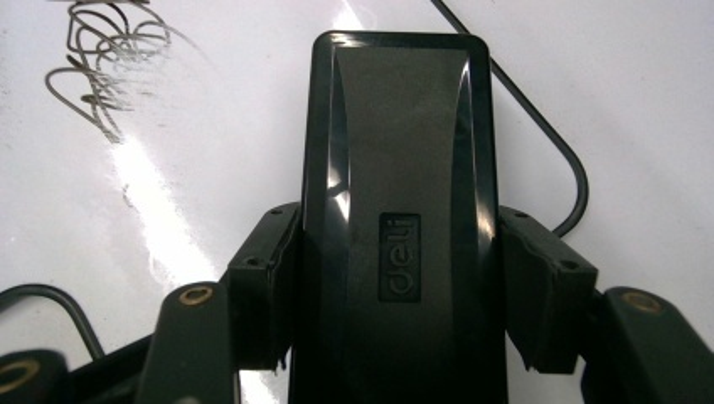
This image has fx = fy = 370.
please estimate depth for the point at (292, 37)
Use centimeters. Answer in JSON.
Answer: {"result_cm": 13.1}
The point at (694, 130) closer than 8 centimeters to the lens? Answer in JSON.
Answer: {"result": false}
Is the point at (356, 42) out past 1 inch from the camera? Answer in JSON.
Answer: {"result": true}
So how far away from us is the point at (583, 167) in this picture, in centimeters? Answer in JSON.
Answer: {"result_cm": 11.8}
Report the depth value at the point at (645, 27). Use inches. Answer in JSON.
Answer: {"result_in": 5.1}
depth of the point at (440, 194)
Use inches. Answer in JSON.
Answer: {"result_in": 3.2}
